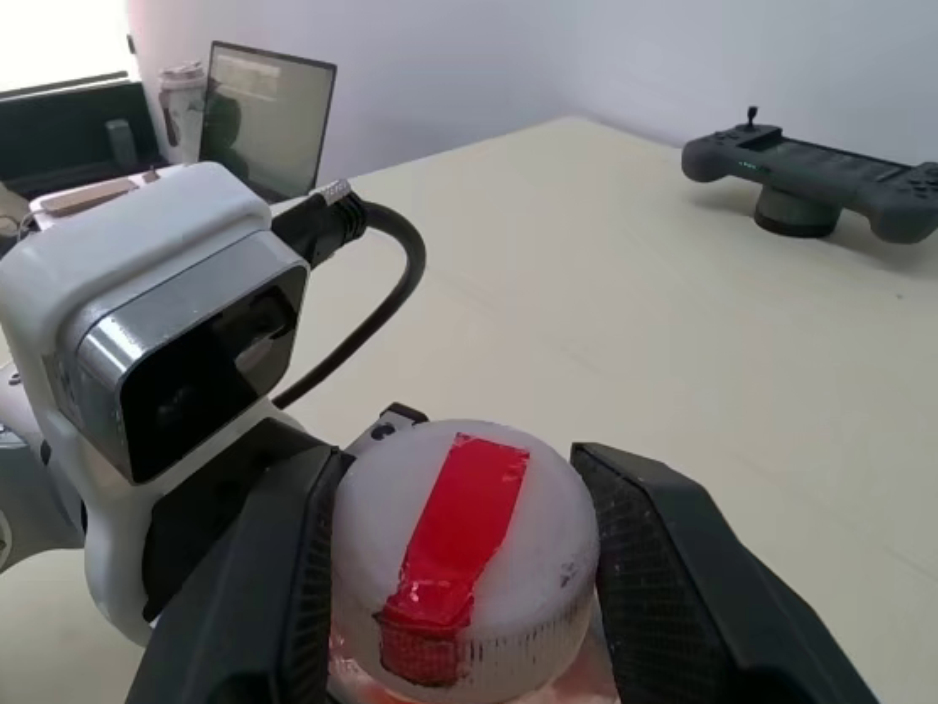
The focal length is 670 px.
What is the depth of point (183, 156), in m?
1.20
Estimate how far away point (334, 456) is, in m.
0.09
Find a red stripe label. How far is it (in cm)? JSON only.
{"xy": [463, 524], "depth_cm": 8.6}
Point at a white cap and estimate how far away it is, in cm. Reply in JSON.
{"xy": [520, 637], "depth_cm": 7.9}
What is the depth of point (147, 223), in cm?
10.7
